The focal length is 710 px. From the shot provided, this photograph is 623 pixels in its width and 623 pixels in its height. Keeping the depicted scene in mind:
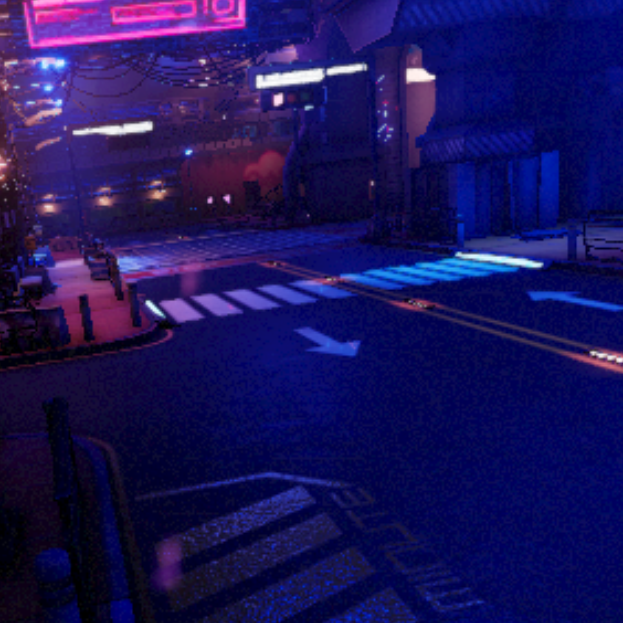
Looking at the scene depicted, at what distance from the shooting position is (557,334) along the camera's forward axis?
1360cm

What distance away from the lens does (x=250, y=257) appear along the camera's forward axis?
31.4 metres

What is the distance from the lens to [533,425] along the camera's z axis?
9202 mm

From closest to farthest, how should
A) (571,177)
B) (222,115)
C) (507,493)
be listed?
1. (507,493)
2. (571,177)
3. (222,115)

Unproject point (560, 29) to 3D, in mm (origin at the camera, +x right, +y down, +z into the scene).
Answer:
(8764, -10178, 30072)

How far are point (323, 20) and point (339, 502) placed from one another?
137 feet

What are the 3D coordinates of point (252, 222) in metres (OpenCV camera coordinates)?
(-4.73, -6.33, 53.33)

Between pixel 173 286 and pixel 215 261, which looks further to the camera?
pixel 215 261

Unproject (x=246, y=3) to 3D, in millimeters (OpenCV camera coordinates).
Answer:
(-4226, -17455, 43258)

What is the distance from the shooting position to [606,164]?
2939 cm

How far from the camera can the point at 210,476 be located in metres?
8.11

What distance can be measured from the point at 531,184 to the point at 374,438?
21442 millimetres

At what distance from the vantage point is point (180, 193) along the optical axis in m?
66.3

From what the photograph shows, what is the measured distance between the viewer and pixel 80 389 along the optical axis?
482 inches

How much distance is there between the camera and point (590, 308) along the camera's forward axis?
51.0ft

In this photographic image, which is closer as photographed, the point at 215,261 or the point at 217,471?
the point at 217,471

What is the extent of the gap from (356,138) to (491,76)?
19.2 m

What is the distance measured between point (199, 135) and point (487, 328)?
56.0 m

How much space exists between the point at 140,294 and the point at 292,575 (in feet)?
61.1

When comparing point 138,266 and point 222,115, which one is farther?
point 222,115

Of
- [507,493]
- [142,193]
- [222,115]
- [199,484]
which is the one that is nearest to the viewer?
[507,493]

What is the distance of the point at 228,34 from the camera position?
43.6 metres

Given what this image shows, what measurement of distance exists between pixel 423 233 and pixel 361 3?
8.52 m
